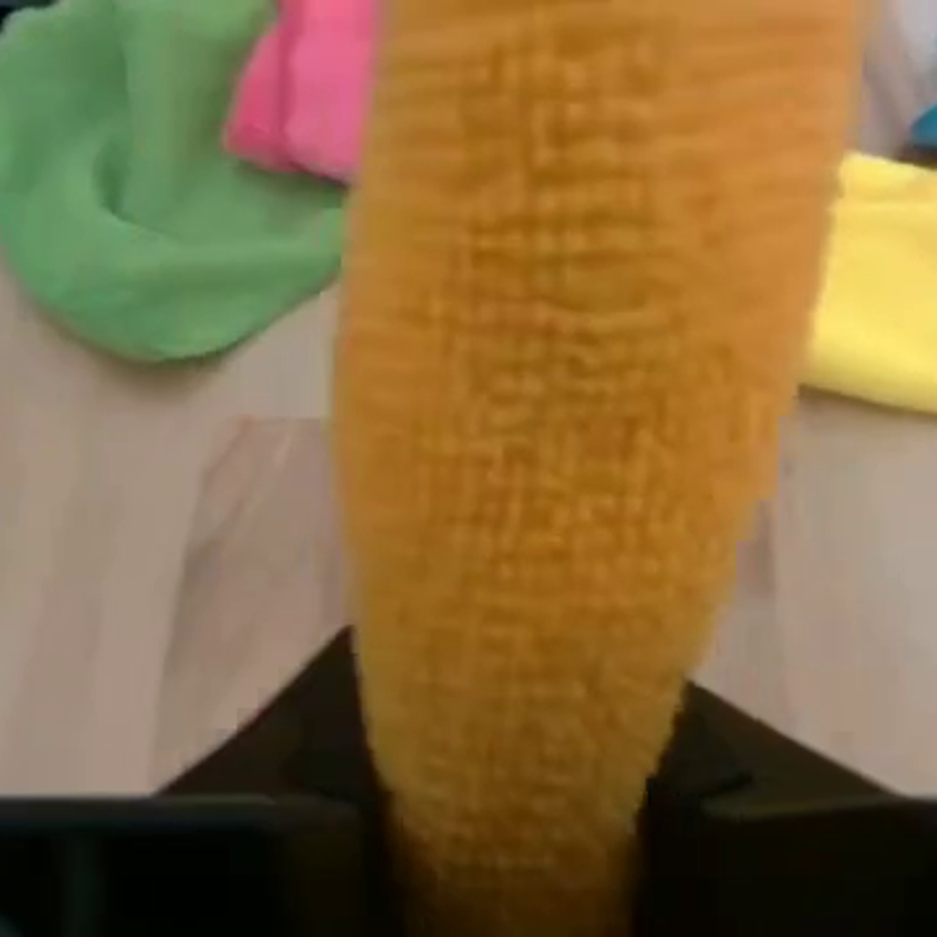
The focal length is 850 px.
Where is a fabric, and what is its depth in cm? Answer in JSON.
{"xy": [592, 204], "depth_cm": 4.8}
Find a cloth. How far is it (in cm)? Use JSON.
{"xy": [170, 245], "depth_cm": 32.2}
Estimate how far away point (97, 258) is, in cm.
32.3
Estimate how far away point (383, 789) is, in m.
0.066
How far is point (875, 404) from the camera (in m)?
0.285
